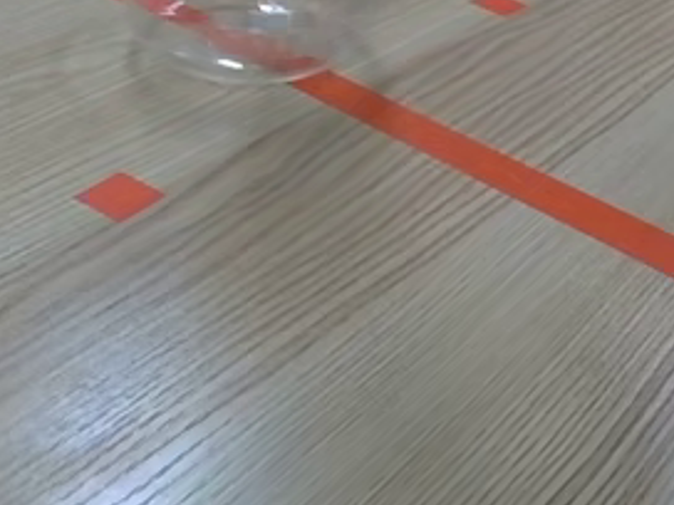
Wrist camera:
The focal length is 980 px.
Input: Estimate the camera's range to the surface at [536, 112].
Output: 0.362 metres
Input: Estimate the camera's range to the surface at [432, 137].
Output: 0.342 metres
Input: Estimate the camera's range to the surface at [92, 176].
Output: 0.302 metres
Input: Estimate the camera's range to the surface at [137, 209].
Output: 0.292 metres
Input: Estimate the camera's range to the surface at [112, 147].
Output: 0.316 metres
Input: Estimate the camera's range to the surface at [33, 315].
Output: 0.251 metres
